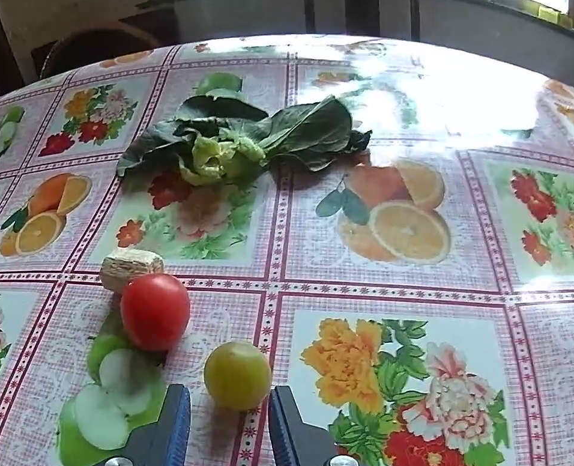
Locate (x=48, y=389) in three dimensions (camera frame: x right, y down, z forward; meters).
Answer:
(-0.112, 0.071, 0.137)

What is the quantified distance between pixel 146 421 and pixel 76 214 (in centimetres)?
17.0

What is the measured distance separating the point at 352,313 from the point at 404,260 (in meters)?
0.044

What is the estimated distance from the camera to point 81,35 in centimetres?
130.9

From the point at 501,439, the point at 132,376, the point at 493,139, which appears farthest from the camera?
the point at 493,139

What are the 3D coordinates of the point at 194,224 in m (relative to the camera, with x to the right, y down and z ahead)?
(-0.054, -0.005, 0.215)

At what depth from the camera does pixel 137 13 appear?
1.282 meters

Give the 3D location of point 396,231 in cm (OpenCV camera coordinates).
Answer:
(6.1, -0.2, 20.1)

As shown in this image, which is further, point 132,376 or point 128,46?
point 128,46

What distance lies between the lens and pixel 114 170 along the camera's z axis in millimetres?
265

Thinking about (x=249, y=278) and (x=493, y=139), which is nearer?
(x=249, y=278)

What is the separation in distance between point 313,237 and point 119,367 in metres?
0.119

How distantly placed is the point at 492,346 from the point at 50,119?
0.413m

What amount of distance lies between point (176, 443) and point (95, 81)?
1.250ft

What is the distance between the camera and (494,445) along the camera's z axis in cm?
11.5

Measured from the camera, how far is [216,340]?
0.158m

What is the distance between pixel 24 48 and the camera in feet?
4.249

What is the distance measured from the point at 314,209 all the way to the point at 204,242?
0.217ft

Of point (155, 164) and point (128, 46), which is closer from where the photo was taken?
point (155, 164)

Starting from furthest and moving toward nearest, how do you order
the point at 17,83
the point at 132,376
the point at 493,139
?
the point at 17,83 → the point at 493,139 → the point at 132,376

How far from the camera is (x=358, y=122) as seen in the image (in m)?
0.270

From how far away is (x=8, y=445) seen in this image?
0.369 ft

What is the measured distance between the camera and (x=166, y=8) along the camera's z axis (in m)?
1.280
